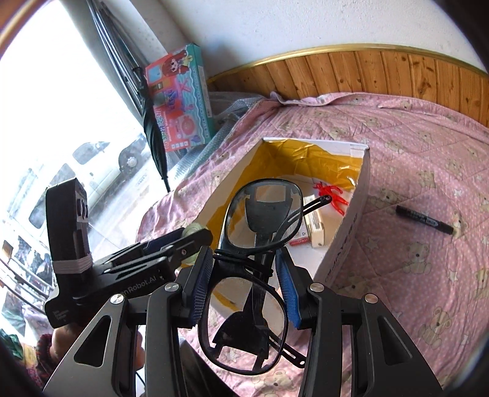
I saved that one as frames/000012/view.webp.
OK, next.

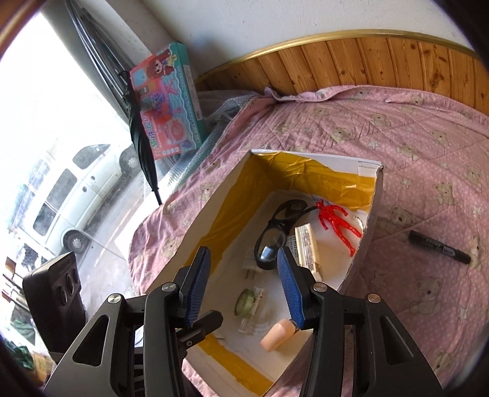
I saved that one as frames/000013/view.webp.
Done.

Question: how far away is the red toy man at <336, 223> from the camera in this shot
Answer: About 27.5 cm

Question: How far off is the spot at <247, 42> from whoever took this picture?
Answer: About 48.6 cm

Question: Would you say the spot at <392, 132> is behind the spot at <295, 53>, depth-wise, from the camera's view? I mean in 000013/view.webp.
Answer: No

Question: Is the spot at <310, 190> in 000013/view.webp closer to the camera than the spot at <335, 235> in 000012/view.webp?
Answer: No

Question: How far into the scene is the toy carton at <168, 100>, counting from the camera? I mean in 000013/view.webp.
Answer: About 64.3 cm

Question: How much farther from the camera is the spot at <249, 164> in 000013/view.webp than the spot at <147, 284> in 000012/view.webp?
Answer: 22.0 cm

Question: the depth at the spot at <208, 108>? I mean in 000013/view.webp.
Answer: About 67.8 cm

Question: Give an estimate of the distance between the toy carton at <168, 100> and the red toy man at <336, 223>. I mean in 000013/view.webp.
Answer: About 73.2 cm

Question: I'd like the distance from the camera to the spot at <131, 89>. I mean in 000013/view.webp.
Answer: About 64.1 cm

